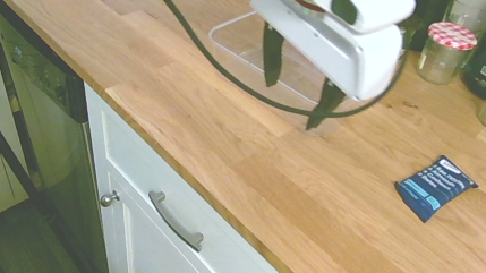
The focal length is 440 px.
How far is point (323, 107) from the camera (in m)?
0.49
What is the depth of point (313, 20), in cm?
45.6
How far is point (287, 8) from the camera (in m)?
0.48
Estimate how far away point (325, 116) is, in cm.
51.9
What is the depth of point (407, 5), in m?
0.40
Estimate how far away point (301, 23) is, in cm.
46.9
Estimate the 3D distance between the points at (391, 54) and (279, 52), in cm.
16.5
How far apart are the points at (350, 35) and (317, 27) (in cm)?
5.7
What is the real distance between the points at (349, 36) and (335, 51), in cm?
3.2
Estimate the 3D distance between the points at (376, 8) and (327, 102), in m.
0.14
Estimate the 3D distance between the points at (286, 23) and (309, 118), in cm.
11.6
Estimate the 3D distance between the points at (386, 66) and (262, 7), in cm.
17.0
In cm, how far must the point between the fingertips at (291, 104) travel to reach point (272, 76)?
4.4
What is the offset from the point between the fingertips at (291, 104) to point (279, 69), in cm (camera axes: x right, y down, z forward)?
-1.5, -4.5, 0.7
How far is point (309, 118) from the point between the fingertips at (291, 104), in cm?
4.9
